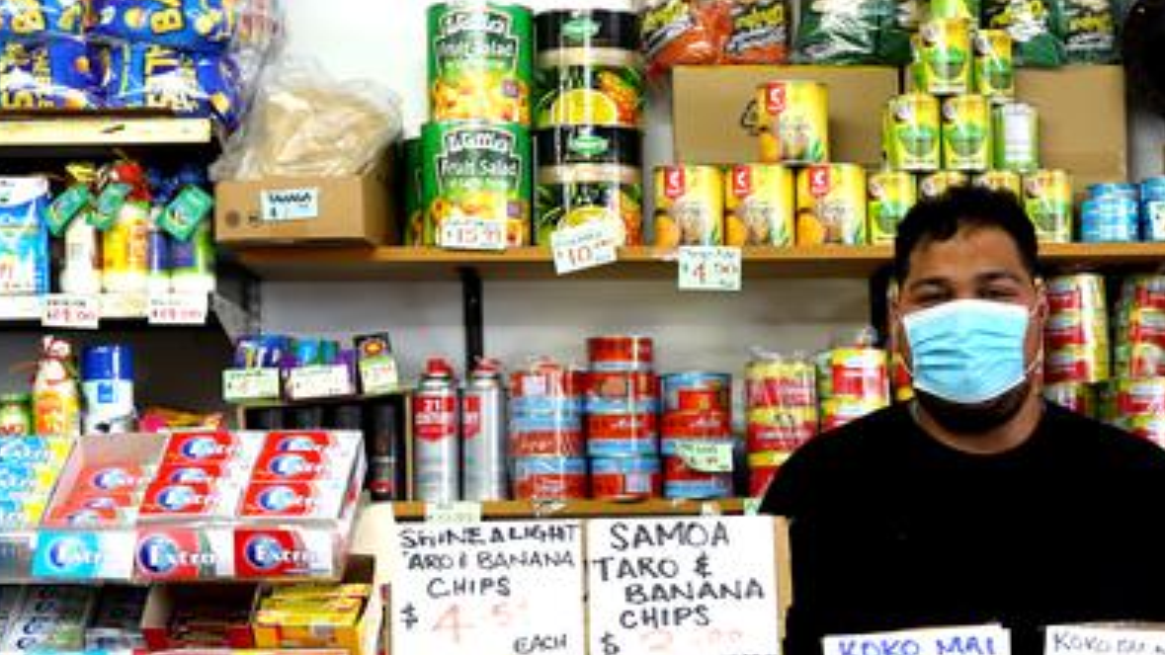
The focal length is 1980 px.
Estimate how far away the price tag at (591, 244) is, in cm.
432.4
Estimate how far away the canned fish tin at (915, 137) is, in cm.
440.2
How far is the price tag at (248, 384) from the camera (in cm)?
428.1
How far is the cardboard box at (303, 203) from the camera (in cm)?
409.8
